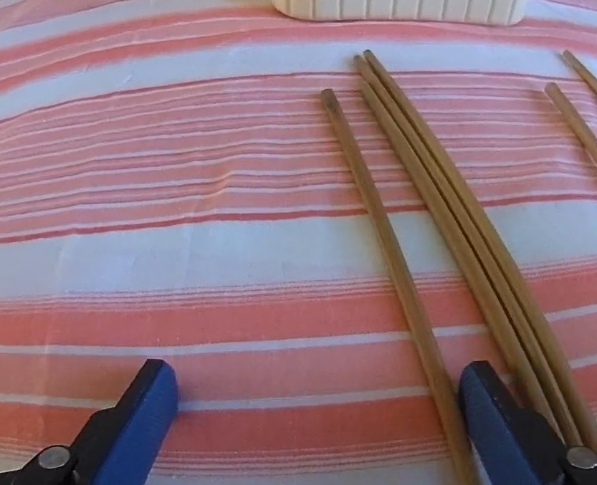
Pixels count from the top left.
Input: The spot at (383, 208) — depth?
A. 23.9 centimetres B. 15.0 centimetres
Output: B. 15.0 centimetres
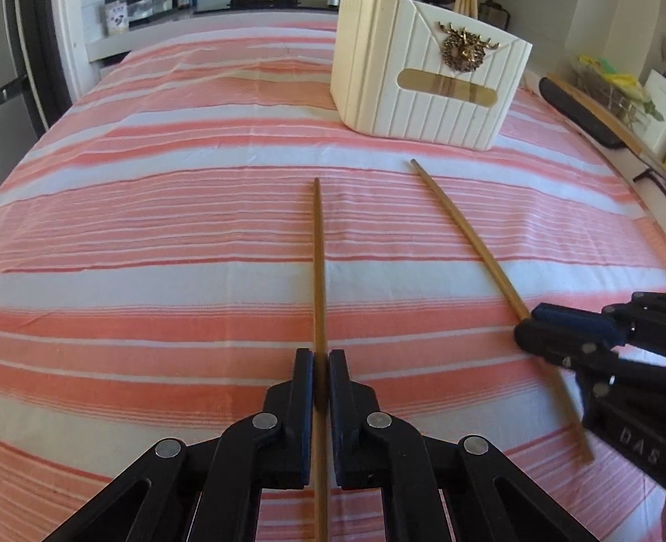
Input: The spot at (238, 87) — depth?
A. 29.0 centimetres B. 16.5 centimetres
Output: A. 29.0 centimetres
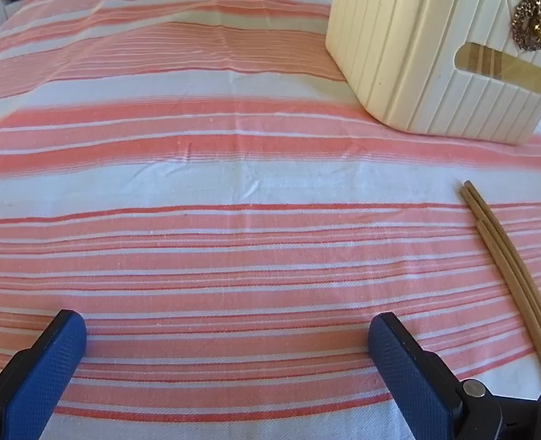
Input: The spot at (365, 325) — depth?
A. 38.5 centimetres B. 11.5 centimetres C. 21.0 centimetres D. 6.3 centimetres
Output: B. 11.5 centimetres
